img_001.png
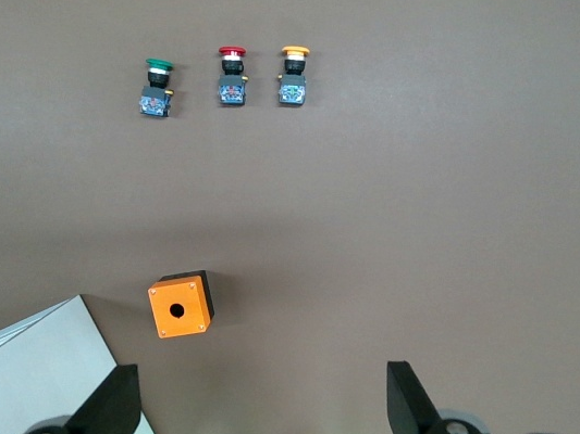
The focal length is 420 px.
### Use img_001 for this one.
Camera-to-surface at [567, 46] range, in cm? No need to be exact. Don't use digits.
fifty-nine centimetres

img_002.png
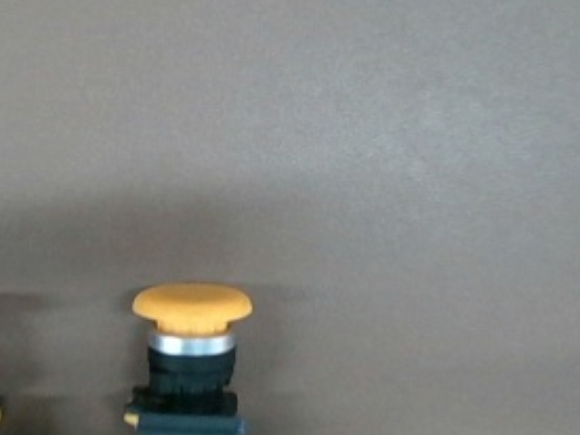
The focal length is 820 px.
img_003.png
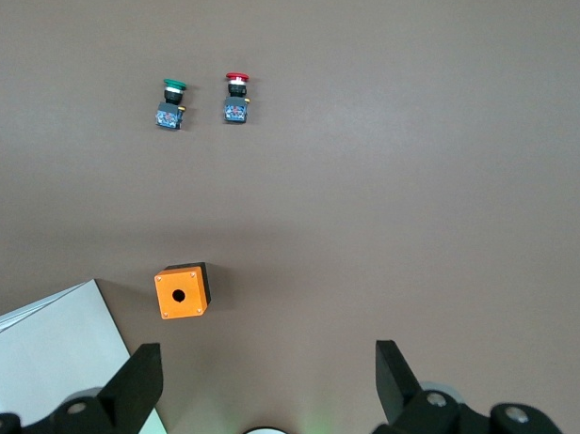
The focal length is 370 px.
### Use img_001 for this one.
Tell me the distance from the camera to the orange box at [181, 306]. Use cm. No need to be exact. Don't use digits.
sixty-two centimetres

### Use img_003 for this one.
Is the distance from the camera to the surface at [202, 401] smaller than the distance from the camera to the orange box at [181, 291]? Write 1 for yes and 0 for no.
0

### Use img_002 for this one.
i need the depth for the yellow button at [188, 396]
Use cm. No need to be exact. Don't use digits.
twenty-six centimetres

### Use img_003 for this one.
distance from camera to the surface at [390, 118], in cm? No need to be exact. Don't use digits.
sixty-three centimetres

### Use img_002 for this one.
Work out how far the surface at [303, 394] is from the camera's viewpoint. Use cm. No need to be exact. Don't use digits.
twenty-nine centimetres

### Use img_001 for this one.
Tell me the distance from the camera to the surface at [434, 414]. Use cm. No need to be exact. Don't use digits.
eleven centimetres

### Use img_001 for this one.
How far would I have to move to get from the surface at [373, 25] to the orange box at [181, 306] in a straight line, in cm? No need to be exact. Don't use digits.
forty-nine centimetres

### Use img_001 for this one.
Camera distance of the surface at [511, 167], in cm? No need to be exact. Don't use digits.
sixty-two centimetres

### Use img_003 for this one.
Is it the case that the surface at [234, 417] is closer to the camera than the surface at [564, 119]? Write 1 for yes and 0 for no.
0

